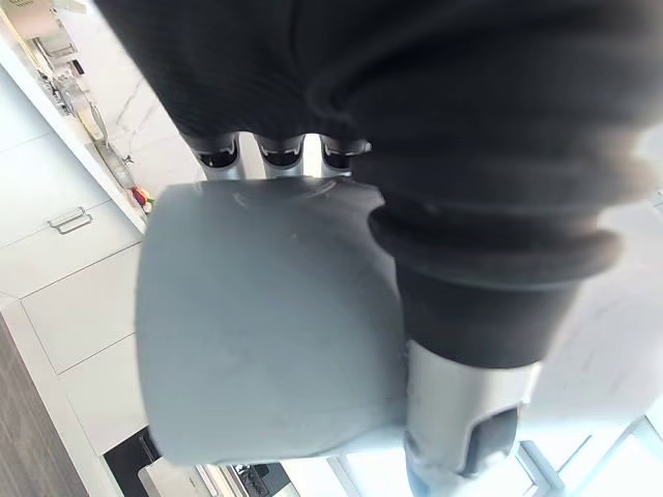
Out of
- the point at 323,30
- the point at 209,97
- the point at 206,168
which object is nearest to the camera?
the point at 323,30

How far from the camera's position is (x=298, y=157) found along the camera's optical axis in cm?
12.4

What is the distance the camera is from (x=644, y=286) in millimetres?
83

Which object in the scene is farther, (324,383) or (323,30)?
(324,383)

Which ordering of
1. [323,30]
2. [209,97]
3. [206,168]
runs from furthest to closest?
[206,168] → [209,97] → [323,30]

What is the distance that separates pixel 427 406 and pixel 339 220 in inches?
1.96

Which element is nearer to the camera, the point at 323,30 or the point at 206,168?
the point at 323,30

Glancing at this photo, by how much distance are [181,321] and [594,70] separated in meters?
0.090

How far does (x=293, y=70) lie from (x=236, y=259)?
0.046 m

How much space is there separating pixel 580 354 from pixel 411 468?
0.054 m

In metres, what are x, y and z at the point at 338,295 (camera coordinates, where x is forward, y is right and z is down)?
(0.077, -0.001, 0.009)

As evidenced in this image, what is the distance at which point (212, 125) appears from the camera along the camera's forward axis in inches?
3.21

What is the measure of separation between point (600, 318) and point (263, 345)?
0.285 ft

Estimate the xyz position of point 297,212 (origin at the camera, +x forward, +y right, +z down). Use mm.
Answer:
(87, -12, -13)

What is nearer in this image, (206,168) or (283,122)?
(283,122)

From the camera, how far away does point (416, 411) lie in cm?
7.4

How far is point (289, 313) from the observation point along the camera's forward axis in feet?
0.253

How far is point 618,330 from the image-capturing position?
0.083 meters

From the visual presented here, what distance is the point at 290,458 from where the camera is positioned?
9.0 cm

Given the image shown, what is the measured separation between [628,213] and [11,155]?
156.3cm

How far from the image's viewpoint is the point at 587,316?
3.20 inches

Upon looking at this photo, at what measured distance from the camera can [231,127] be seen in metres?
0.083

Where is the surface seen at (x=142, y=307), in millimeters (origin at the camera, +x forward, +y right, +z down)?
(78, -50, 12)
